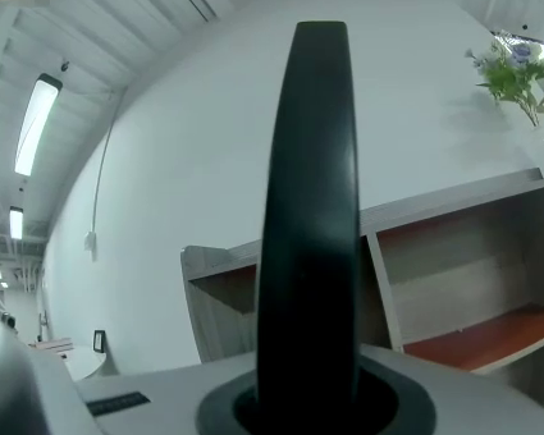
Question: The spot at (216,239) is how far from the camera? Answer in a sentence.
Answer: I'd say 0.483 m.

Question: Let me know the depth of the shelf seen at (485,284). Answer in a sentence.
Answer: It's 0.200 m away.

